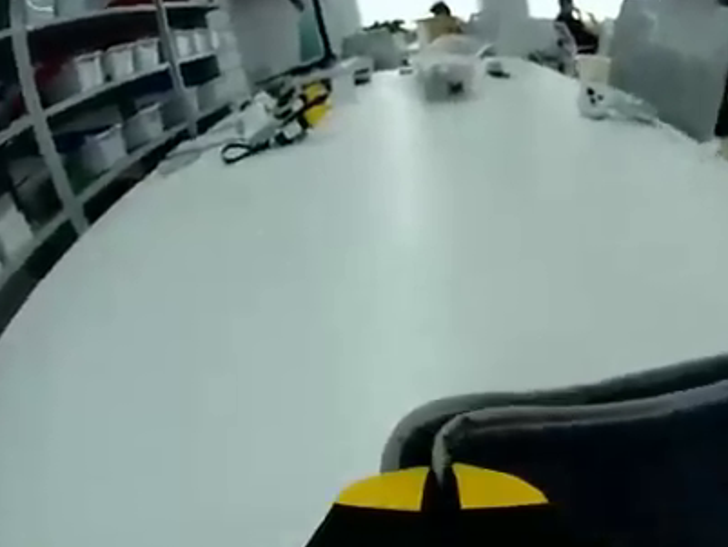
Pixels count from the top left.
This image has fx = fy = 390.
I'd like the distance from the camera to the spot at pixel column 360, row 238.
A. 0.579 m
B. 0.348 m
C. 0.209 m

B

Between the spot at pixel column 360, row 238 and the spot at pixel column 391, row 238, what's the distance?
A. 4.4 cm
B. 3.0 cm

B

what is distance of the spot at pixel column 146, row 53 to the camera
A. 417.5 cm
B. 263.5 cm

B

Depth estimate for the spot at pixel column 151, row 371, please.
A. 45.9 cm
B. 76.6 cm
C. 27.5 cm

C

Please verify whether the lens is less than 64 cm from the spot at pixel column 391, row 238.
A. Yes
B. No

A

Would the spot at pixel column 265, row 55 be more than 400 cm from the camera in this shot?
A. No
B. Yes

B

